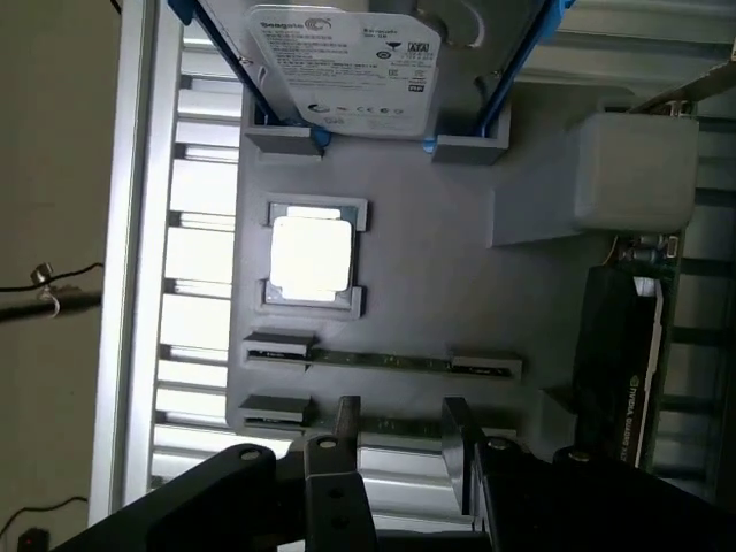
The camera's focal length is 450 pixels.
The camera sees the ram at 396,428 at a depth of 250 millimetres.
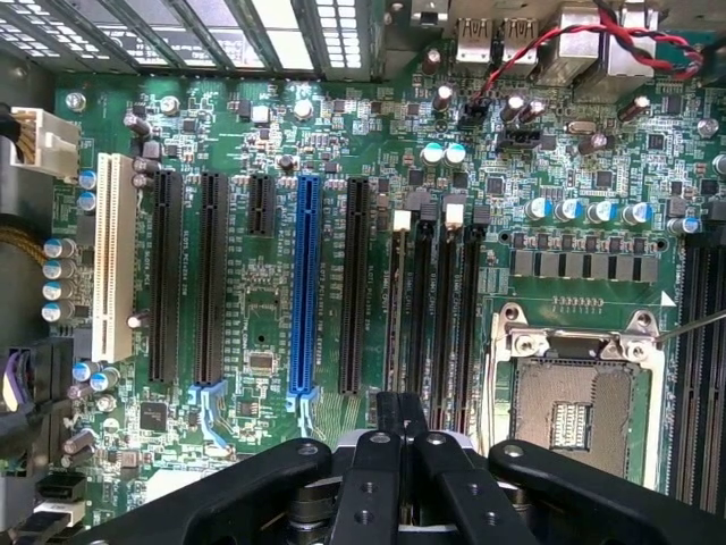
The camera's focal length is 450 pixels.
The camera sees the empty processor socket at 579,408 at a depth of 190 millimetres.
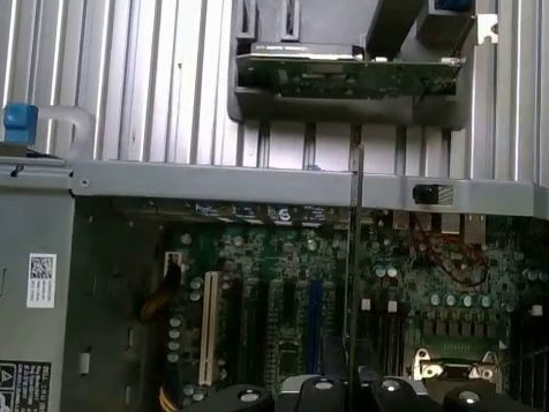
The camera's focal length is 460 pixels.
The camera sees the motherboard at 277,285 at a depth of 365 millimetres.
